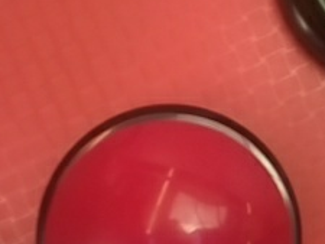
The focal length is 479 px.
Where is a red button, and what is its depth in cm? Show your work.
Location: (168, 238)
Endpoints: (38, 238), (298, 238)
Span in pixels = 298 − 38 = 260 px
Physical span ≈ 7.4 cm
Depth = focal length × physical span ÷ span in pixels = 479 × 7.4 ÷ 260 = 13.6 cm
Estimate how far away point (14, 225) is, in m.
0.169
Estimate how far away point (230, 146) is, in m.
0.135
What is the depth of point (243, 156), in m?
0.135
